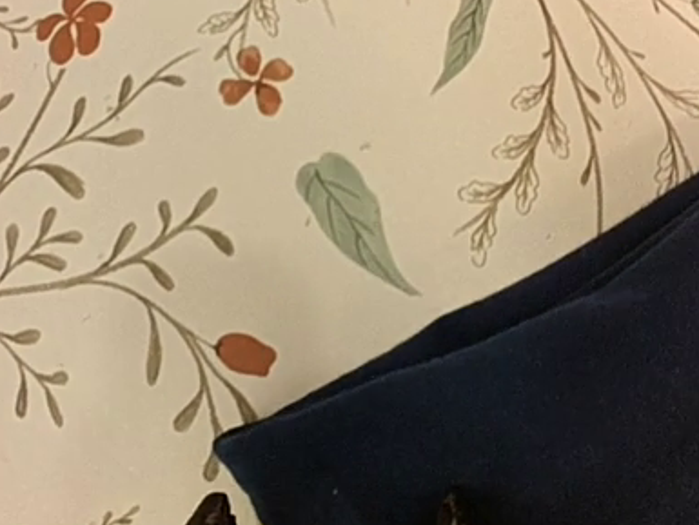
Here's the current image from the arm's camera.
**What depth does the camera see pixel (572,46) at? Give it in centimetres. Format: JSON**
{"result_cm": 12.1}

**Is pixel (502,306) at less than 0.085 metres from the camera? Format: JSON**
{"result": false}

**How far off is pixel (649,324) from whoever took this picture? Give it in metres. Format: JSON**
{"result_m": 0.098}

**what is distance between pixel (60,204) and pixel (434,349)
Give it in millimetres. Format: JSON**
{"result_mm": 80}

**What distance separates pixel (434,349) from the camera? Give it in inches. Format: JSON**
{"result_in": 4.4}

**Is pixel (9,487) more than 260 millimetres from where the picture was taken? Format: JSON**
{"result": false}

